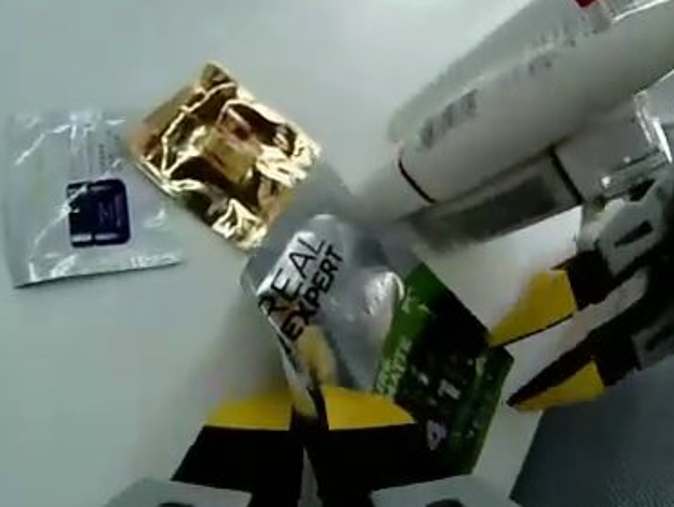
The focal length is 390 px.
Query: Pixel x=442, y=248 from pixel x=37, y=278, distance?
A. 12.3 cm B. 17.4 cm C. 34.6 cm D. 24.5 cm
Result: B.
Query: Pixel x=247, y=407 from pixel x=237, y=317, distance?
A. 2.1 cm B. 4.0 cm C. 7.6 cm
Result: B.
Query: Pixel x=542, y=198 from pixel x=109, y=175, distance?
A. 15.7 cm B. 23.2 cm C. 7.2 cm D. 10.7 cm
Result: A.
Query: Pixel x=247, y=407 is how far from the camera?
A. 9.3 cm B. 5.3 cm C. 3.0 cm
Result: A.
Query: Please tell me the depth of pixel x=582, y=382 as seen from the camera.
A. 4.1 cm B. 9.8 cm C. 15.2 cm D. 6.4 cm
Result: C.
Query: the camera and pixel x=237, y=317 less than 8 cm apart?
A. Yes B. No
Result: B.
